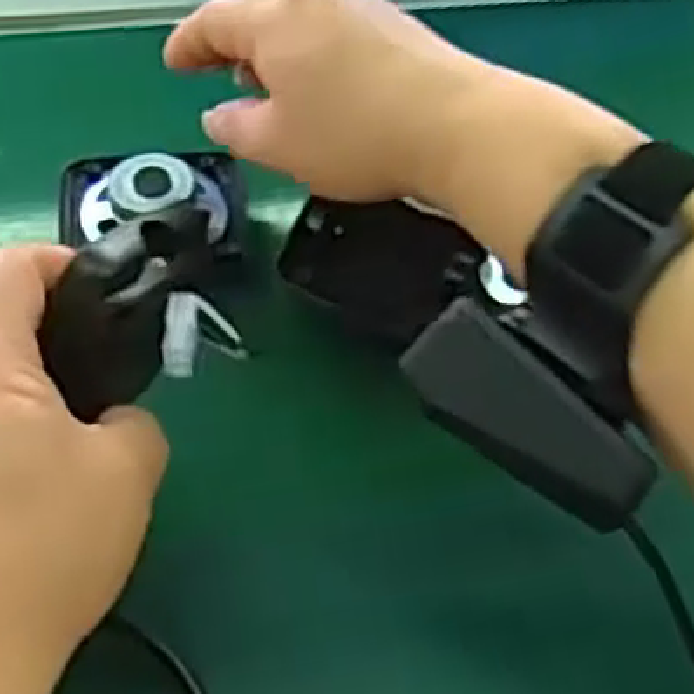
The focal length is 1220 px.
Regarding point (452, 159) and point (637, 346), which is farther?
point (452, 159)

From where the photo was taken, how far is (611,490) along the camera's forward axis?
0.311m

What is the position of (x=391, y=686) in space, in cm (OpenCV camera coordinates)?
(1.5, 11.3, 42.1)

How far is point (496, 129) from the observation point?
13.40 inches

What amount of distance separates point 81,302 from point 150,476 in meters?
0.050

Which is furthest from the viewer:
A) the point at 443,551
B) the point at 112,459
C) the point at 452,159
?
the point at 443,551

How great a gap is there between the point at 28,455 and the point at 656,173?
0.174 metres

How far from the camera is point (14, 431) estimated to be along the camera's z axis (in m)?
0.297

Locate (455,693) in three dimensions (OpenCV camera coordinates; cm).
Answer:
(3.6, 11.4, 41.6)

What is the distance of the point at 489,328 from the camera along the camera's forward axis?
33.4cm

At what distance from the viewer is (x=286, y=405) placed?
1.483ft

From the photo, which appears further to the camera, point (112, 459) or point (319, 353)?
point (319, 353)

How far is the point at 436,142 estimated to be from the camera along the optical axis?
0.351 metres

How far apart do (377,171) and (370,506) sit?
0.441 feet

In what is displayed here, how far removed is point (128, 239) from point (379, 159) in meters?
0.080

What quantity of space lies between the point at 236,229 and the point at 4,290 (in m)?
0.168

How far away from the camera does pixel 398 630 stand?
428mm

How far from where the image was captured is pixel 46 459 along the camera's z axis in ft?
0.964

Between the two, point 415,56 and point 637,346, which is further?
point 415,56

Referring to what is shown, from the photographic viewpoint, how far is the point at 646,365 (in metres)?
0.312

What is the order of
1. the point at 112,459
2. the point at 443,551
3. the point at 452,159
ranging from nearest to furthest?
the point at 112,459 → the point at 452,159 → the point at 443,551

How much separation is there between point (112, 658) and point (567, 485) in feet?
0.523

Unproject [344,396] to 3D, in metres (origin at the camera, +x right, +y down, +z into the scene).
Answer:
(-0.001, 0.018, 0.451)
